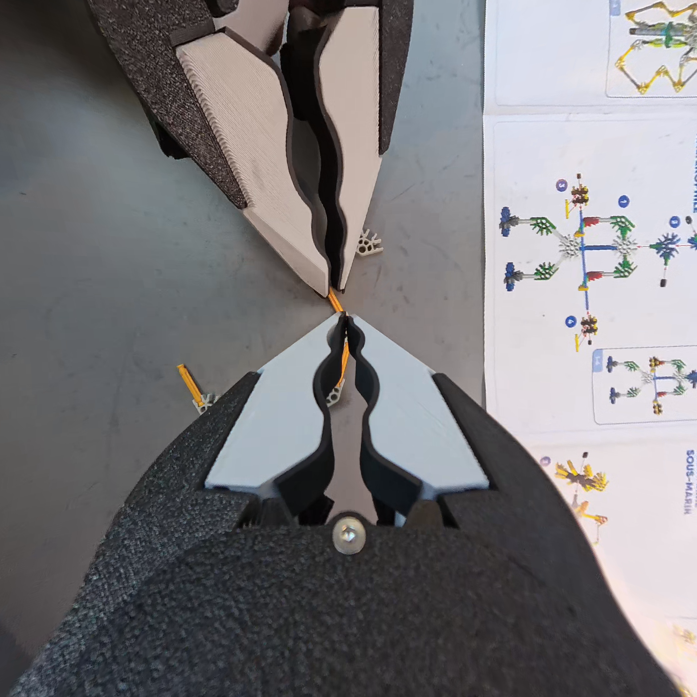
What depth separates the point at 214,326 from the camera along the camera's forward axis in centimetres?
16.3

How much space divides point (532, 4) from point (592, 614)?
0.26 m

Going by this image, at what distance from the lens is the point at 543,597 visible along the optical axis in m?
0.04

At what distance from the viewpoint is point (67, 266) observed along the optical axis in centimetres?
15.8

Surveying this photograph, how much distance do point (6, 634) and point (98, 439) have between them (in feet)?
0.41

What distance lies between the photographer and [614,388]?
0.18m

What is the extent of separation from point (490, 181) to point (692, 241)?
0.13m

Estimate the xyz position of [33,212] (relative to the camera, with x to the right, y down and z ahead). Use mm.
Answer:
(-167, -72, 155)

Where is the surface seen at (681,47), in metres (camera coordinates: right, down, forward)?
(0.187, -0.169, 0.164)

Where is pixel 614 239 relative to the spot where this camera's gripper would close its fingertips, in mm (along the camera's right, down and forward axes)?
(155, -49, 18)

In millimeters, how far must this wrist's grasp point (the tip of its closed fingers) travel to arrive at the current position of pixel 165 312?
102

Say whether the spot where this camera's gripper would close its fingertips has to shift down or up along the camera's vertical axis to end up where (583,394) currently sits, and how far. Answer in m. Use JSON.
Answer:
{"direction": "down", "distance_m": 0.042}

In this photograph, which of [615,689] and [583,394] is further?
[583,394]

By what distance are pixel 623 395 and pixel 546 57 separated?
198 millimetres

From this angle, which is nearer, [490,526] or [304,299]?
[490,526]

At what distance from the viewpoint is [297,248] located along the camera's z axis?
0.402 feet

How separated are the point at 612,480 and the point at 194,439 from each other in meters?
0.23

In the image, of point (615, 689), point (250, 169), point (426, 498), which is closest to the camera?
point (615, 689)

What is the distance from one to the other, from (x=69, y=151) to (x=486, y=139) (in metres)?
0.23

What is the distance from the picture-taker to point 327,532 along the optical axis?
53mm

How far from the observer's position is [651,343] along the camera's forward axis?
17.5 cm

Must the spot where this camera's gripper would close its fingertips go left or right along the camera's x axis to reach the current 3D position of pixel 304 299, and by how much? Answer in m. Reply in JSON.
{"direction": "left", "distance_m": 0.025}

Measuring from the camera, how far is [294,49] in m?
0.10

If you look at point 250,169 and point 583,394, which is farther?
point 583,394

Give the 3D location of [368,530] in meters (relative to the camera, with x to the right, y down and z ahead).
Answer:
(0.004, 0.033, 0.053)

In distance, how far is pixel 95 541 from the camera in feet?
0.55

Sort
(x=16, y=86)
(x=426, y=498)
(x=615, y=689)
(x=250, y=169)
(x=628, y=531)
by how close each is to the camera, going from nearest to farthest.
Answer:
(x=615, y=689), (x=426, y=498), (x=250, y=169), (x=16, y=86), (x=628, y=531)
